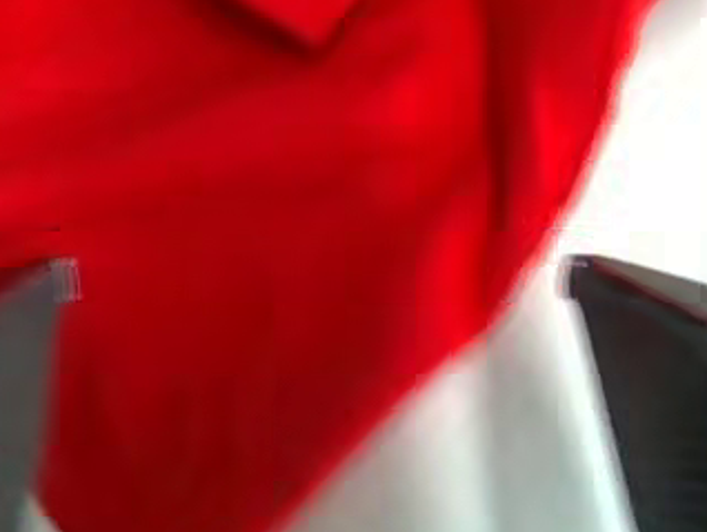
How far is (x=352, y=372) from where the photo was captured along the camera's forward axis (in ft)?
0.401

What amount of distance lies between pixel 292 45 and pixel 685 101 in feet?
0.205

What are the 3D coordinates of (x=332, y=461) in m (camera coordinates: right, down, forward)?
(-0.003, 0.027, 0.124)

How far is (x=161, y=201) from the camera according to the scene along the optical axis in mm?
135

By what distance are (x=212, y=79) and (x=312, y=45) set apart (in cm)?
1.8

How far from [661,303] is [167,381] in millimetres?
69

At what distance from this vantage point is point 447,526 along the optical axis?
129mm

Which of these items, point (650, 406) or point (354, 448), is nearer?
point (650, 406)

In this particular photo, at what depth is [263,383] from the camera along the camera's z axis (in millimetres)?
124

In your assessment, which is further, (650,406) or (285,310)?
(285,310)

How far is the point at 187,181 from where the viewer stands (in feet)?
0.441

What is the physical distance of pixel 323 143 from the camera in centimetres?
13.2

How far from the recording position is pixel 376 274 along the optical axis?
0.412 ft

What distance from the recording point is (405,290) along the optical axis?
4.88 inches

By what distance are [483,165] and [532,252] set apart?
1.6 centimetres

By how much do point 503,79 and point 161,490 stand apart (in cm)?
7.9

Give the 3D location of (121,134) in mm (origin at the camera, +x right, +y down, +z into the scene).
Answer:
(-38, -22, 140)

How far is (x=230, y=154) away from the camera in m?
0.134

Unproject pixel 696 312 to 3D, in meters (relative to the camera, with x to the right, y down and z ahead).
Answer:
(0.031, 0.004, 0.082)

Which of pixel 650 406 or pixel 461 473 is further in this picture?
pixel 461 473

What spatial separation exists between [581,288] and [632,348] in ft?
0.069
